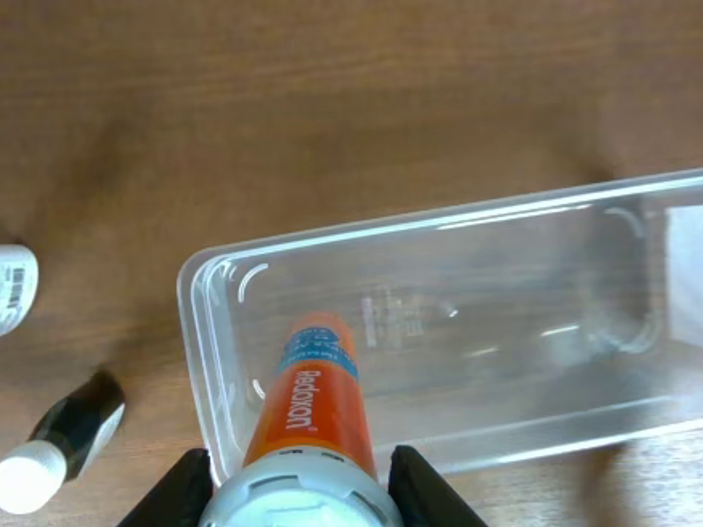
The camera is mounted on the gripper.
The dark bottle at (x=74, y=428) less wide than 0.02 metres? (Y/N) N
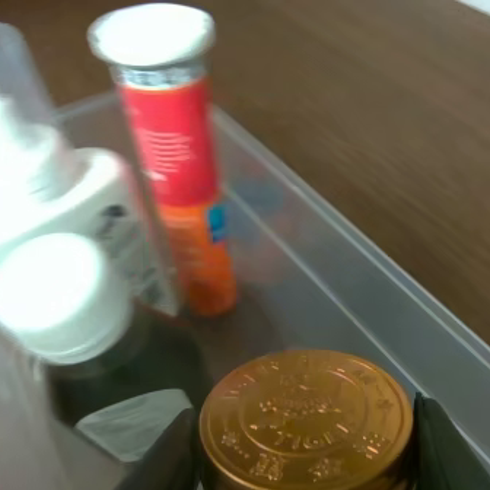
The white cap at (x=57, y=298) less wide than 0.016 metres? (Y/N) N
